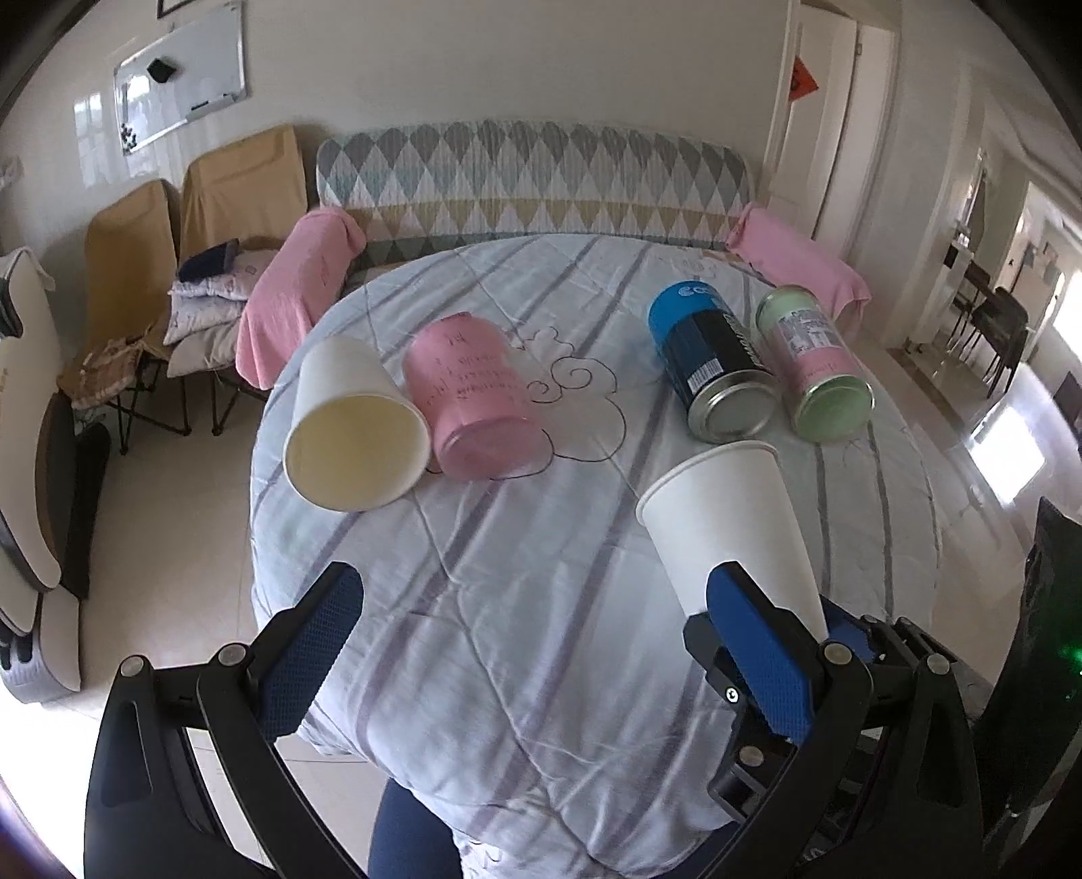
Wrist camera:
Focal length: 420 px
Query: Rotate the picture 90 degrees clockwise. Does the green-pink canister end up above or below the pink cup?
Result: below
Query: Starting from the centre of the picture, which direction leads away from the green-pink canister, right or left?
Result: left
